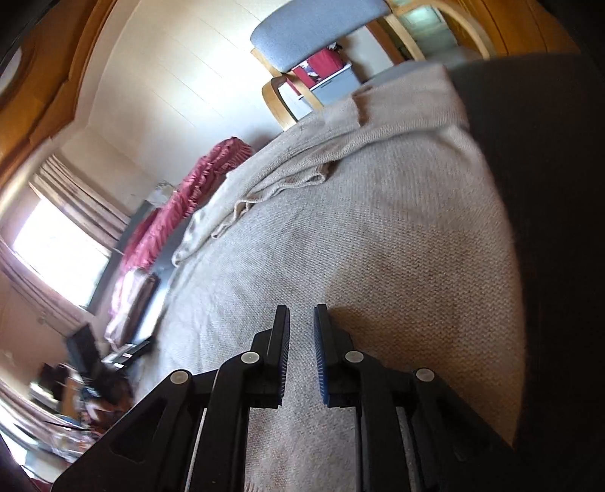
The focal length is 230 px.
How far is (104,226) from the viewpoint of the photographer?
248.5 cm

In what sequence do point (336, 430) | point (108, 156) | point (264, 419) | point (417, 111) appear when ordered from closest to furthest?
point (336, 430) → point (264, 419) → point (417, 111) → point (108, 156)

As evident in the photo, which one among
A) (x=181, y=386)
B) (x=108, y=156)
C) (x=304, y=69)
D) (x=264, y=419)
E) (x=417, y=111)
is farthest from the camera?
(x=108, y=156)

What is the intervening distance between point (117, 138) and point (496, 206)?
4.429m

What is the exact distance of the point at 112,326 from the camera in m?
0.577

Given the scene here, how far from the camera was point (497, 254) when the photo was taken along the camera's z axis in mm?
77

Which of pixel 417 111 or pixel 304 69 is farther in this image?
pixel 304 69

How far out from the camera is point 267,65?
24.49 inches

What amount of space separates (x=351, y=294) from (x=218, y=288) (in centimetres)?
16.5

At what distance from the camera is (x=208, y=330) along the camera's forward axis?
20.9cm

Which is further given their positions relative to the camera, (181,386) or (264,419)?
(264,419)

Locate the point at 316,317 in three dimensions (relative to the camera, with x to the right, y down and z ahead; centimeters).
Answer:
(0.9, 3.1, 11.2)

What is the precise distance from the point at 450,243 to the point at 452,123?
0.103 m

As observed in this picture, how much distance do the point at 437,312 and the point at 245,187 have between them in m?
0.261

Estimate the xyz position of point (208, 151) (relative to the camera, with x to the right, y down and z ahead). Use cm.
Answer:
(-127.2, -145.3, 290.1)

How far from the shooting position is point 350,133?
201 millimetres

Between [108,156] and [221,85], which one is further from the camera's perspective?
[108,156]

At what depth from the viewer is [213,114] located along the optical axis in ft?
7.888

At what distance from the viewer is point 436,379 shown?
0.062 m

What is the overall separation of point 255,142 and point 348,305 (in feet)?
9.984

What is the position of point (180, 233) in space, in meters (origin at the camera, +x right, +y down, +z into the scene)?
(-0.368, -0.068, 0.666)

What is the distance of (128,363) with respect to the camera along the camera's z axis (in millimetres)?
279

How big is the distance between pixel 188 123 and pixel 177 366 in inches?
128.32
